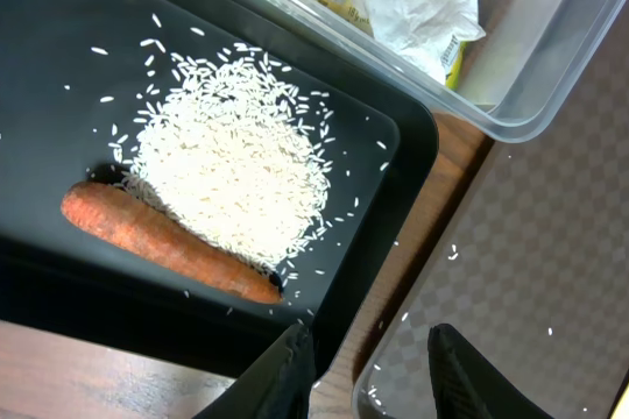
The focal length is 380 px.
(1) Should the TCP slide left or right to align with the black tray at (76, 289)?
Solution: left
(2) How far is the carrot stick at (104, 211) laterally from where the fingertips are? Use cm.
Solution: left: 13.4
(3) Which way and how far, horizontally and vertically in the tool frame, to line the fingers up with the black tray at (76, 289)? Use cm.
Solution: left: 17.0; down: 6.6
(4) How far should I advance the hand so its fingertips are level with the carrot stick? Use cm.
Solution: 10.1
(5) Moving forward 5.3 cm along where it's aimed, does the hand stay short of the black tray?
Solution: yes
